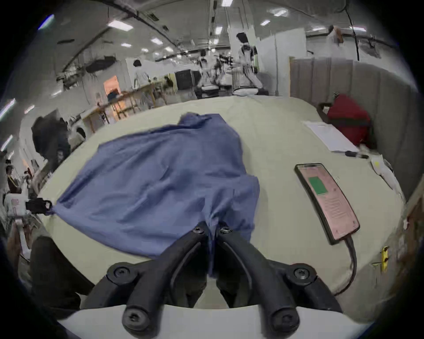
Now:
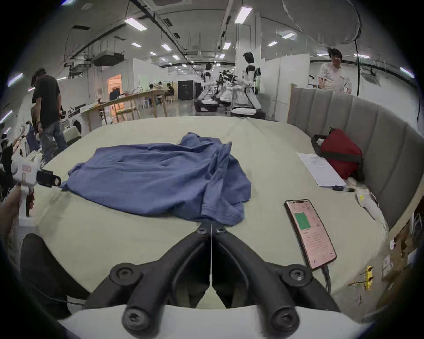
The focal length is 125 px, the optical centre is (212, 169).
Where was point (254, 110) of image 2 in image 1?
[256, 89]
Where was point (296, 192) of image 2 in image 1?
[307, 157]
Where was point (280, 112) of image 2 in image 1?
[282, 88]
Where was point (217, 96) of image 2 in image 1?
[216, 80]
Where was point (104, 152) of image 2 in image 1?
[106, 146]
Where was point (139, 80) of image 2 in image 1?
[135, 77]
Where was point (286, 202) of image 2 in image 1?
[297, 166]
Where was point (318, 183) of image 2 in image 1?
[330, 148]
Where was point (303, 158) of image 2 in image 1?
[310, 126]
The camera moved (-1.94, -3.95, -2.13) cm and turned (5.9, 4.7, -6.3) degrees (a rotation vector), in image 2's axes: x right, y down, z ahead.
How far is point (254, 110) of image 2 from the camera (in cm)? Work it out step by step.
Match in image 1: (256, 89)
Lens distortion: too large to triangulate
Estimated depth ≈ 216.2 cm
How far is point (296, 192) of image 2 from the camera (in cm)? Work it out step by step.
Match in image 1: (307, 157)
Lens distortion: too large to triangulate
Estimated depth ≈ 27.8 cm
